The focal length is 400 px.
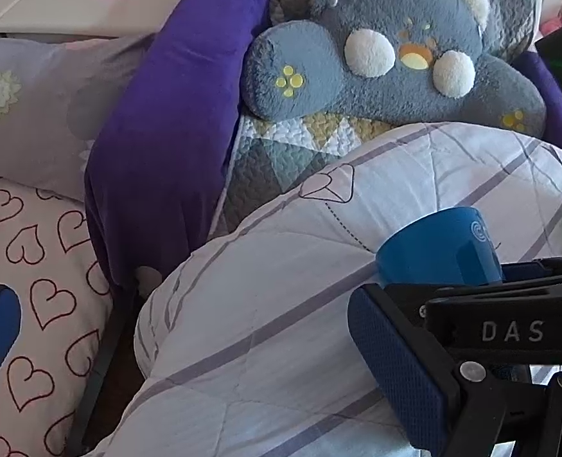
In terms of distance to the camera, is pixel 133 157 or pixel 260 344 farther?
pixel 133 157

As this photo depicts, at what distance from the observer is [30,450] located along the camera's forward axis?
470 mm

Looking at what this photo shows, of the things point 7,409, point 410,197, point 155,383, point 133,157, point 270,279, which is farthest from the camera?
point 7,409

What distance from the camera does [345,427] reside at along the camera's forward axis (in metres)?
0.184

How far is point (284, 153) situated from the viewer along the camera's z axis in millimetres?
716

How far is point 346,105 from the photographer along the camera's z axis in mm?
751

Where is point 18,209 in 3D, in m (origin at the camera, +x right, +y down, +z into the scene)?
(-0.518, -0.026, 0.665)

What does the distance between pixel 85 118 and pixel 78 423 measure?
55.4 centimetres

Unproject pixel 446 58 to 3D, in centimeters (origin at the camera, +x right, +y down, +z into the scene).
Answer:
(33.9, -30.6, 67.4)

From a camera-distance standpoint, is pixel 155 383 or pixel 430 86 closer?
pixel 155 383

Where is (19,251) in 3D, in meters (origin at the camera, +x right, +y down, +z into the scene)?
(-0.481, 0.057, 0.625)

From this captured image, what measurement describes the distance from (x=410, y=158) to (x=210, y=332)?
0.188 metres

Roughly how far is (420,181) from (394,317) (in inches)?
7.72

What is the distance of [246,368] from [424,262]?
101 mm

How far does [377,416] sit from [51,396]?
0.557 metres

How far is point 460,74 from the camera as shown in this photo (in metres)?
0.676

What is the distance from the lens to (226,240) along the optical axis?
10.05 inches

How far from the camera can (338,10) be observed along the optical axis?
0.673 m

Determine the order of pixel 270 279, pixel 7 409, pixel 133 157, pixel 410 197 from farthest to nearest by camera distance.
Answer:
1. pixel 7 409
2. pixel 133 157
3. pixel 410 197
4. pixel 270 279

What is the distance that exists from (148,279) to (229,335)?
16.75 inches

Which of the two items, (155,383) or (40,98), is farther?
(40,98)

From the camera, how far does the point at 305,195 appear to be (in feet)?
0.854

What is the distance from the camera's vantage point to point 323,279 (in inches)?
8.87
